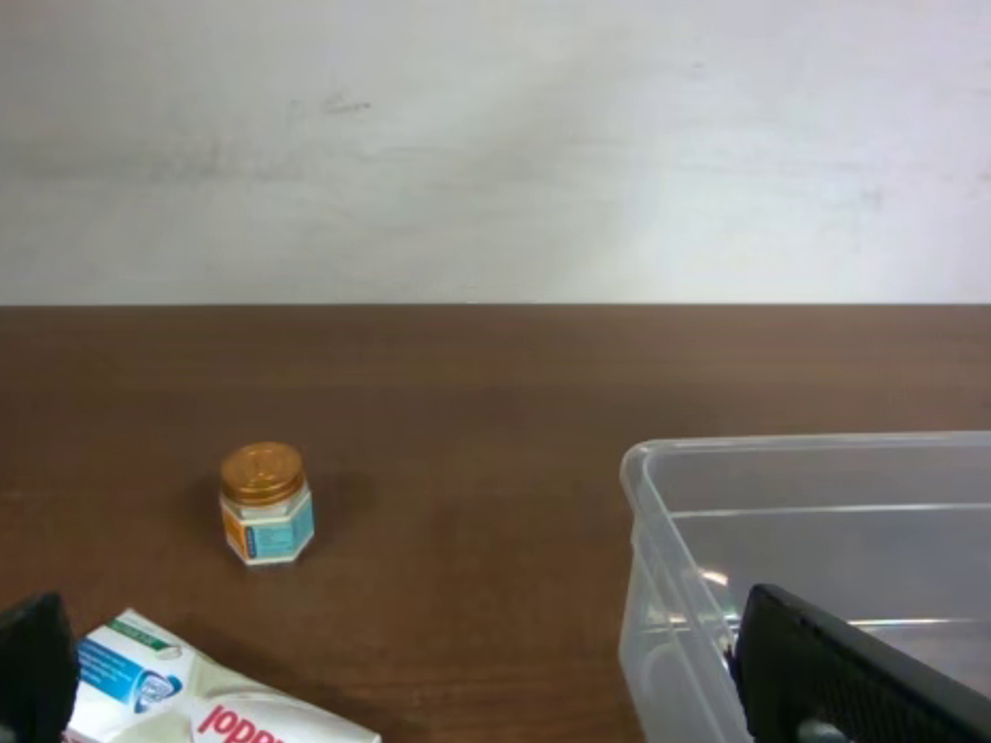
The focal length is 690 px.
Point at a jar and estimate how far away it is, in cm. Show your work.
Location: (266, 491)
Edge pixels: (267, 442), (267, 563)
Span in pixels = 563 - 442 = 121 px
Real span: about 5.9 cm
Distance from the camera = focal length * real span / span in pixels = 690 * 5.9 / 121 = 33.6 cm
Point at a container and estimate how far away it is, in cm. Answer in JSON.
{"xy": [922, 529], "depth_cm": 28.9}
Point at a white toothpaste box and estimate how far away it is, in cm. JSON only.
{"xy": [170, 710], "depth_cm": 23.9}
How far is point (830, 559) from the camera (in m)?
0.296
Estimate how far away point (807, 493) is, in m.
0.281
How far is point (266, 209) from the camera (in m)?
0.590
